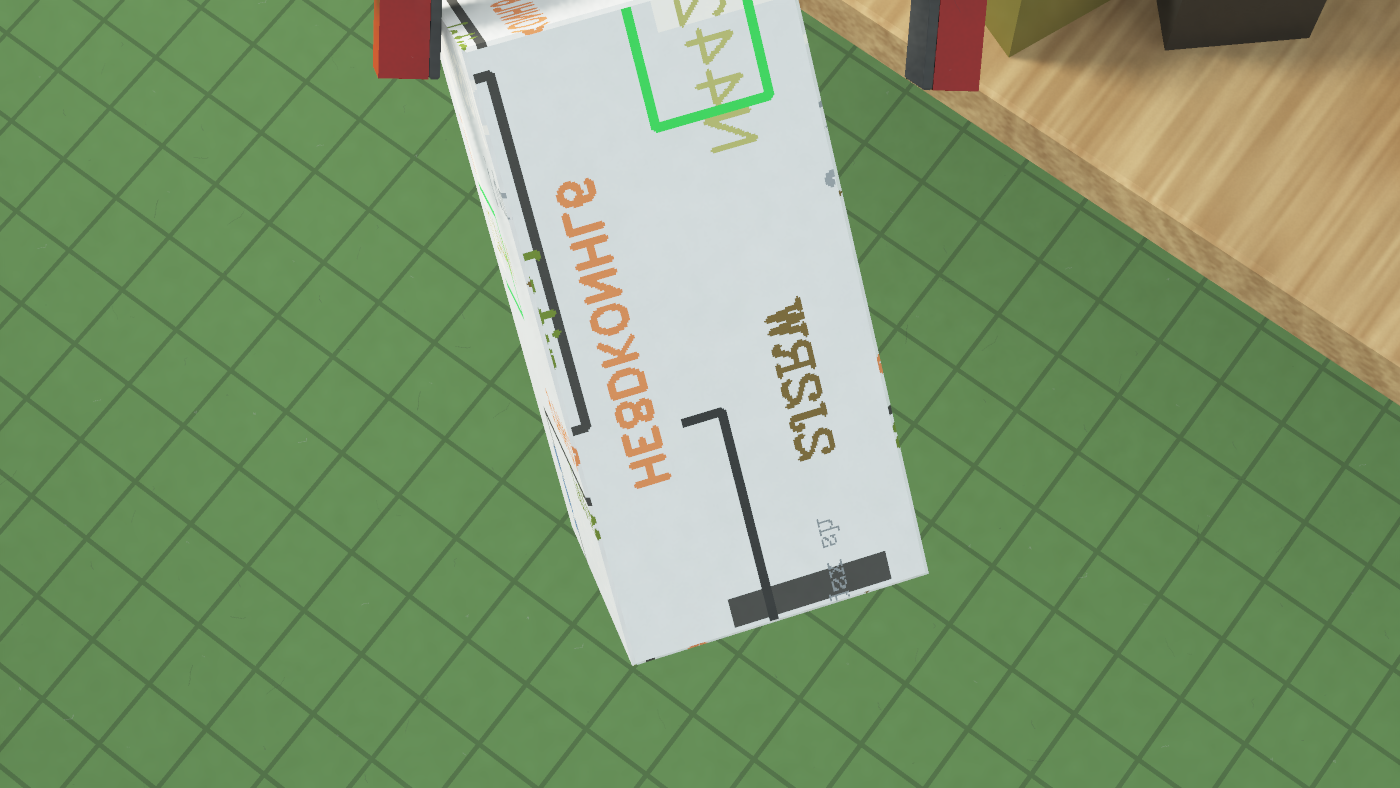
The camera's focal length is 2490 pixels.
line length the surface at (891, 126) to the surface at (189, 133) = 0.48 meters
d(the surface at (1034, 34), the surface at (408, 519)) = 0.85 meters
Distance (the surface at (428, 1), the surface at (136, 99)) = 1.30 meters
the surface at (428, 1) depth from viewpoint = 0.47 meters
